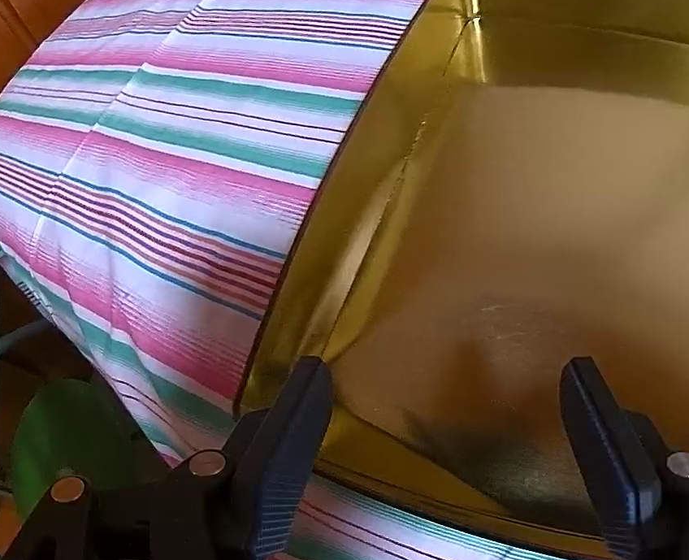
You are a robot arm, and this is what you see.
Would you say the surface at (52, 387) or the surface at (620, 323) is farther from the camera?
My answer is the surface at (52, 387).
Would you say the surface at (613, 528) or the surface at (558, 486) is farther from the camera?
My answer is the surface at (558, 486).
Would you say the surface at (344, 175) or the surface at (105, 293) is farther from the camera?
My answer is the surface at (105, 293).
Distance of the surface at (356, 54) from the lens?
Close to 281 mm.
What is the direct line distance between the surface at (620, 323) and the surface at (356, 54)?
That's roughly 215 mm.
